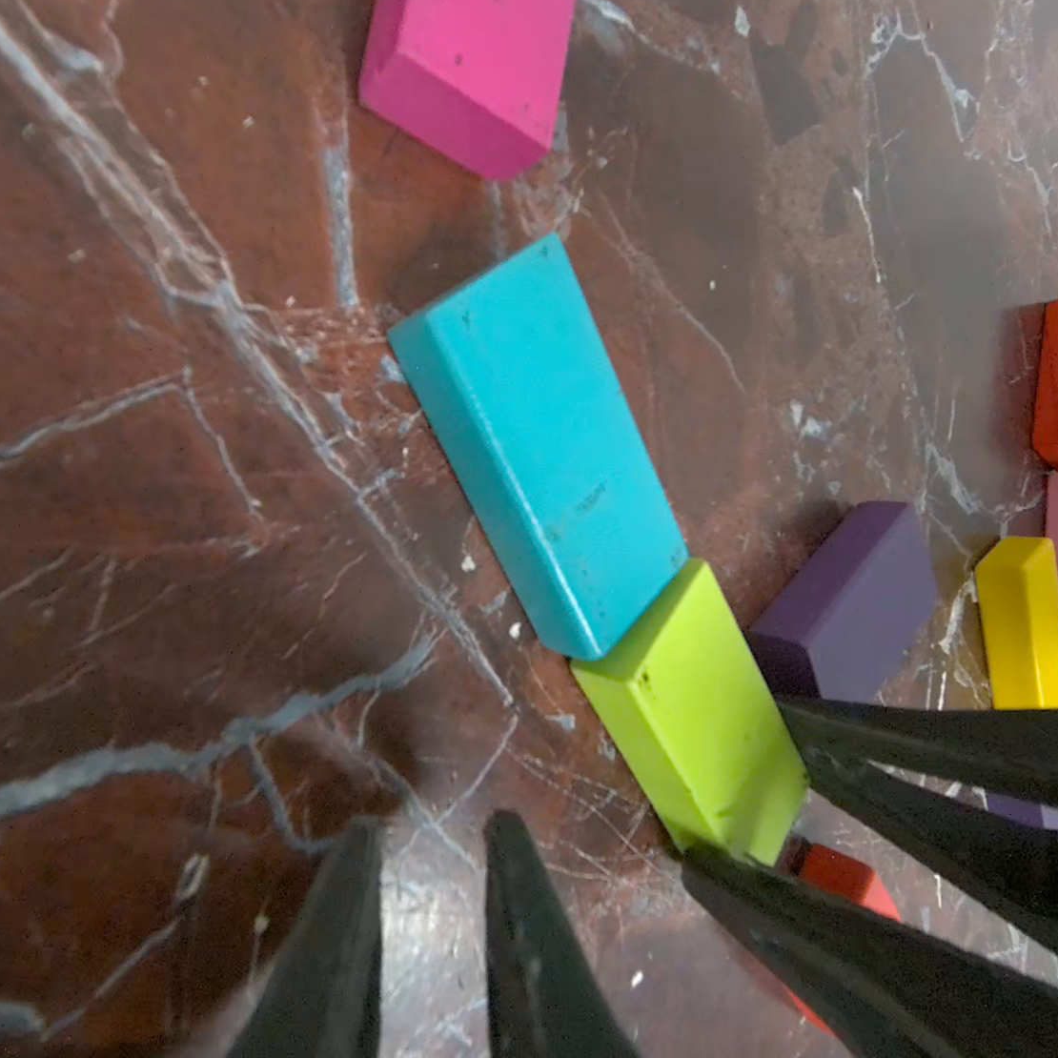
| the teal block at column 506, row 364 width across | 3.1 centimeters |
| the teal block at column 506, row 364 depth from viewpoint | 9.7 centimeters |
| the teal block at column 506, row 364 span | 6.0 centimeters |
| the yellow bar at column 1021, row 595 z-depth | 21.2 centimeters |
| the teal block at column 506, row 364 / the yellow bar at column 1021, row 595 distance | 22.3 centimeters |
